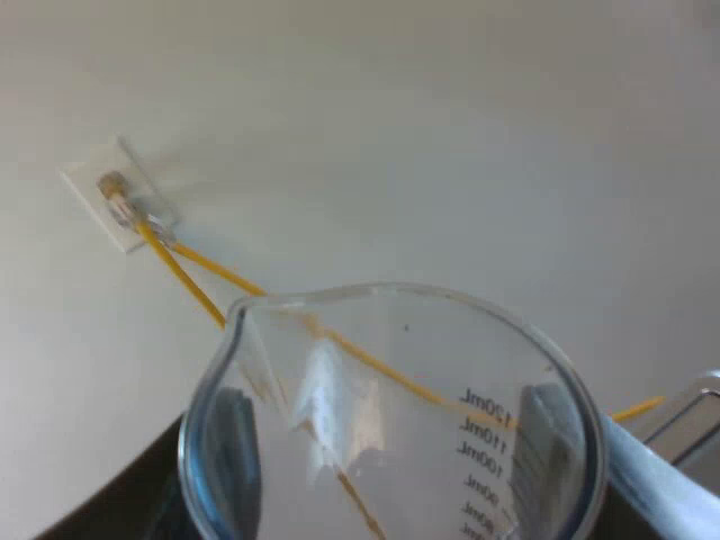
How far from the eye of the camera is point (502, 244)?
1016 mm

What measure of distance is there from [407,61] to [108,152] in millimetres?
395

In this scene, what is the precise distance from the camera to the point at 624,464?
0.088 metres

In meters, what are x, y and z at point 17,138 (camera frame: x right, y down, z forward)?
(-0.387, -0.163, 0.758)

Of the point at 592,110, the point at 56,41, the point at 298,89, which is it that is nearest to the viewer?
the point at 56,41

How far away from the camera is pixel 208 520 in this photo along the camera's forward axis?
3.57 inches

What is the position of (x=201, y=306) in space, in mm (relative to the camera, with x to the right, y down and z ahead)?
(-216, 25, 883)

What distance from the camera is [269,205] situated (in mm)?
885

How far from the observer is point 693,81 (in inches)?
41.76

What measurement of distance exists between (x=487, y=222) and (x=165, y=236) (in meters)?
0.453

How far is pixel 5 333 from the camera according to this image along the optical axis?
0.801 meters

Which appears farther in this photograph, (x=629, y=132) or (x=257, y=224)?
(x=629, y=132)

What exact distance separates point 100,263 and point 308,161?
28.6 centimetres

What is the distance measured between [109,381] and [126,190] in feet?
0.791

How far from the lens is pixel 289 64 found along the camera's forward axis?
850 millimetres

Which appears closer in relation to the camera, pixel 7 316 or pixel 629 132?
pixel 7 316

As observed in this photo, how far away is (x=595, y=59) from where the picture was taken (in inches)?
39.29

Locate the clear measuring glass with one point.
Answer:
[484, 434]
